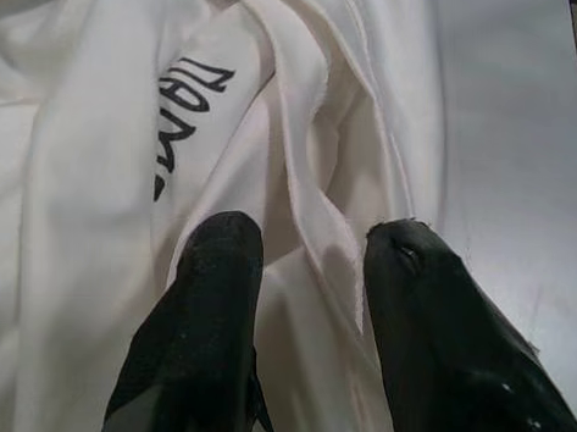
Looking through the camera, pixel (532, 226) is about 157 mm away.
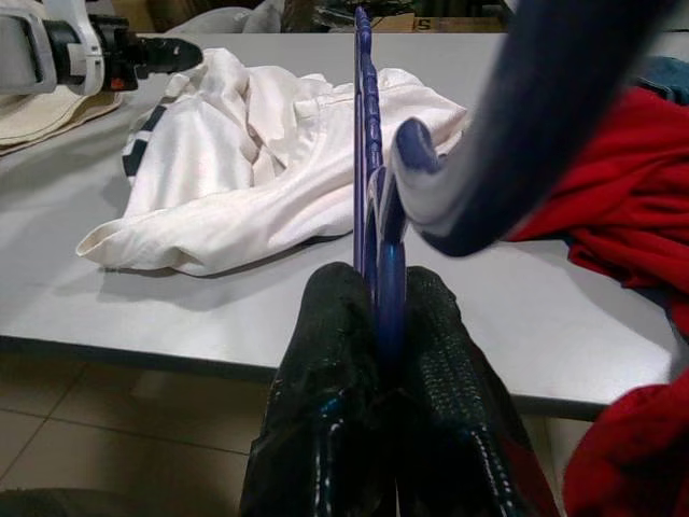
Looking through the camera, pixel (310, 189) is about 310 mm away.
